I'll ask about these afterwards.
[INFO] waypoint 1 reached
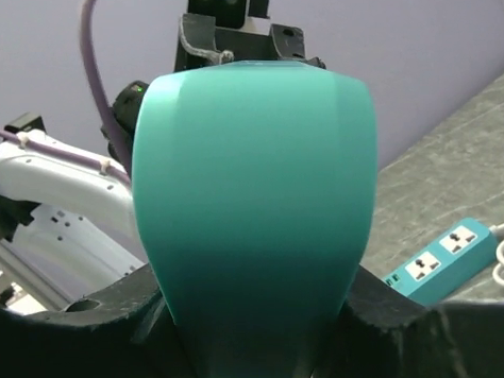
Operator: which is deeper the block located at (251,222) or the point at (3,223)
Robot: The point at (3,223).
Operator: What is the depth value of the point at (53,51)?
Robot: 0.693 m.
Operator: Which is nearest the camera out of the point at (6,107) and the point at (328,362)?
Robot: The point at (328,362).
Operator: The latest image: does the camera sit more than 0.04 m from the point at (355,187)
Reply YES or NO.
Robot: YES.
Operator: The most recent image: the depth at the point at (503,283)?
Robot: 0.388 m.
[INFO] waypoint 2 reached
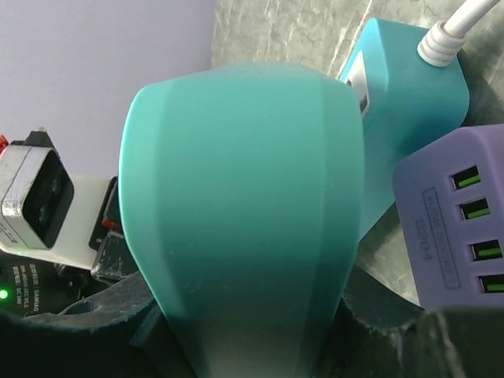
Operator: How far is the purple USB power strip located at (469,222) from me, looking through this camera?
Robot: 0.121 m.
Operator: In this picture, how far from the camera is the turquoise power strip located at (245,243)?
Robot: 0.064 m.
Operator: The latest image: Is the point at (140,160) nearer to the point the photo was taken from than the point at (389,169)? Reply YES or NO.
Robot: YES.
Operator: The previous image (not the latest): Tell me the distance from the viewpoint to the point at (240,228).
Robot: 0.066 m.
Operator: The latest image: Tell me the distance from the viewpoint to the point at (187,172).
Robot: 0.062 m.
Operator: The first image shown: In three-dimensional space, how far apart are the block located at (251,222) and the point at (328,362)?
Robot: 0.035 m.
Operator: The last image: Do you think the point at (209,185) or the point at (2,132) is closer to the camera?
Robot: The point at (209,185).
